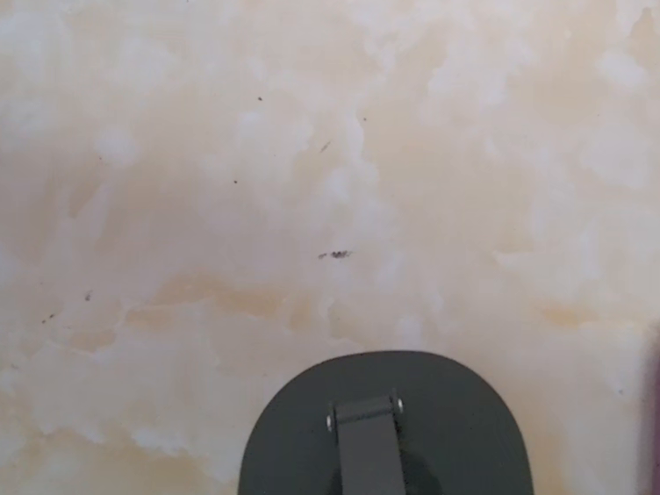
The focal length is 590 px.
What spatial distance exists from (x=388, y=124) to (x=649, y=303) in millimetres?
100

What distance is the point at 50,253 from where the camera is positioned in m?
0.205

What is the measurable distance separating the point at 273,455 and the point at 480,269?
0.262 feet

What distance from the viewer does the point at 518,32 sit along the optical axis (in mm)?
206

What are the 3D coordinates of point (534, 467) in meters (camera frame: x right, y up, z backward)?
(0.057, -0.058, -0.156)

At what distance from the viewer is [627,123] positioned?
7.34 inches

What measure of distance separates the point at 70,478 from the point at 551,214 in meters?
0.161

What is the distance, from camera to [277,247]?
192mm

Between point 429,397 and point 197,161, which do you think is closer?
point 429,397

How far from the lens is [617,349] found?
16.2 cm

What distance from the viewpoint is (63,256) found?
204 mm

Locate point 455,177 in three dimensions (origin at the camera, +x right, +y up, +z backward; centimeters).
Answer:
(4.2, 2.1, -19.0)

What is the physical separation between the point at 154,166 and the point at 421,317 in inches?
4.02

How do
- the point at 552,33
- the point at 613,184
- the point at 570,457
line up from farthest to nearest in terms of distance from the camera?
the point at 552,33 > the point at 613,184 > the point at 570,457

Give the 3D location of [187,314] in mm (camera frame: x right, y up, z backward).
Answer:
(-42, -20, -190)

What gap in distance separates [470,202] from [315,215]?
5.0cm

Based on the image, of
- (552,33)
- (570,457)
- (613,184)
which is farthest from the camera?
(552,33)

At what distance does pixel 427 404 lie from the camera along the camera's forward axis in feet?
0.545

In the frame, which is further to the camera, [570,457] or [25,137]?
[25,137]

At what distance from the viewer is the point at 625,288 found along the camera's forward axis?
16.8 centimetres

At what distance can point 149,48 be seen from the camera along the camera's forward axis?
0.228m

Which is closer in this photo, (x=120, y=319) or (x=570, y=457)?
(x=570, y=457)
